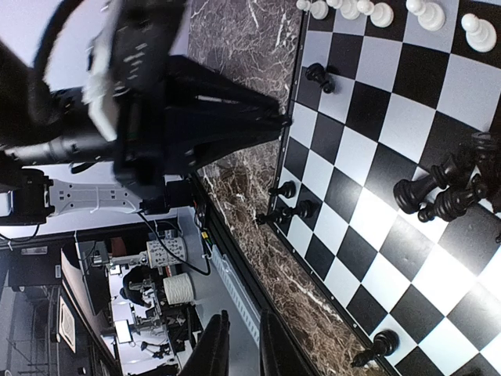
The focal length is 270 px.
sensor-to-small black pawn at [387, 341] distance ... 0.143 m
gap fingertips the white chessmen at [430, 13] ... 0.167 m
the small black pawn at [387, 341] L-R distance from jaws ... 0.097 m right
